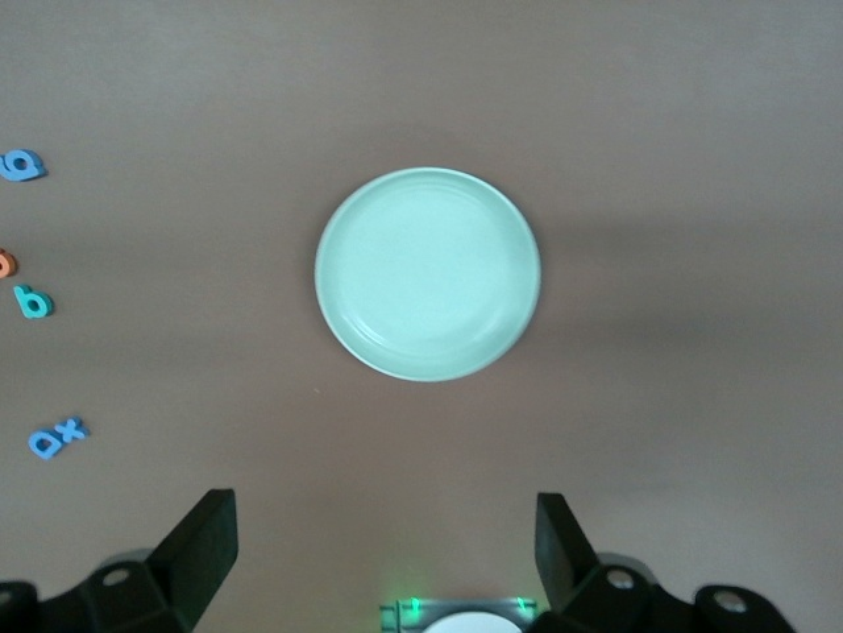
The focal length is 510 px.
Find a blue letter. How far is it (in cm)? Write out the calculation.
Location: (36, 303)
Endpoints: (28, 286), (41, 317)
Apparent span = √((41 − 28)² + (317 − 286)²) = 34 px
Actual span ≈ 3.1 cm
Depth = focal length × actual span ÷ apparent span = 510 × 3.1 ÷ 34 = 46.5 cm
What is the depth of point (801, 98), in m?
0.427
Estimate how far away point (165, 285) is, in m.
0.482
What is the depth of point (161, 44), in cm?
40.8
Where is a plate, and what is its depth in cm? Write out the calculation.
Location: (428, 269)
Endpoints: (315, 274), (539, 274)
Apparent span = 539 − 315 = 224 px
Actual span ≈ 20.0 cm
Depth = focal length × actual span ÷ apparent span = 510 × 20.0 ÷ 224 = 45.5 cm
